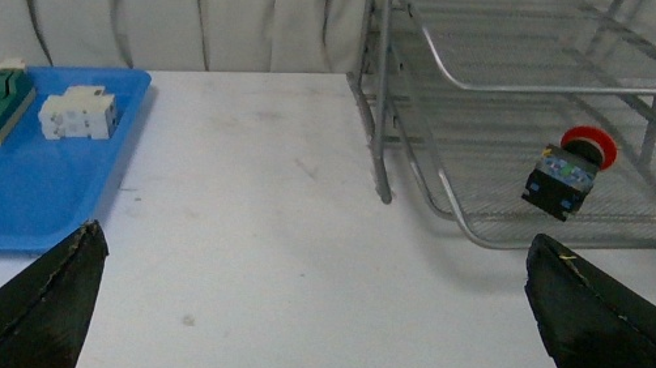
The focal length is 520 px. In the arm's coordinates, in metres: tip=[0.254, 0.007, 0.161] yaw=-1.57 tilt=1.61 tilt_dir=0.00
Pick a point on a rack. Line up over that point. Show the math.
Rack: pixel (382, 59)
Spot straight below the gripper: below the picture
Offset right in the picture ~ 0.116 m
Offset up in the picture ~ 0.403 m
Picture right, in the arm's axes = (cos(yaw), sin(yaw)) = (cos(-1.57), sin(-1.57)) = (0.001, -1.000)
Picture up, in the arm's axes = (-sin(yaw), cos(yaw)) = (1.000, 0.001)
Move = offset right * picture right + offset up * picture up = 0.116 * (0.001, -1.000) + 0.403 * (1.000, 0.001) = (0.403, -0.116) m
New position = tip + move = (0.254, 0.007) + (0.403, -0.116) = (0.657, -0.109) m
Length of the move = sqrt(0.403**2 + (-0.116)**2) = 0.419 m
Lined up to begin with (within 0.02 m)? 0.419 >= 0.02, so no
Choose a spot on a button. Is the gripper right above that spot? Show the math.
Button: pixel (569, 171)
Spot straight below the gripper: below the picture
Offset right in the picture ~ 0.210 m
Offset up in the picture ~ 0.220 m
Picture right, in the arm's axes = (cos(yaw), sin(yaw)) = (cos(-1.57), sin(-1.57)) = (0.001, -1.000)
Picture up, in the arm's axes = (-sin(yaw), cos(yaw)) = (1.000, 0.001)
Move = offset right * picture right + offset up * picture up = 0.210 * (0.001, -1.000) + 0.220 * (1.000, 0.001) = (0.220, -0.210) m
New position = tip + move = (0.254, 0.007) + (0.220, -0.210) = (0.474, -0.203) m
Length of the move = sqrt(0.220**2 + (-0.210)**2) = 0.304 m
Lined up (within 0.02 m)? 0.304 >= 0.02, so no
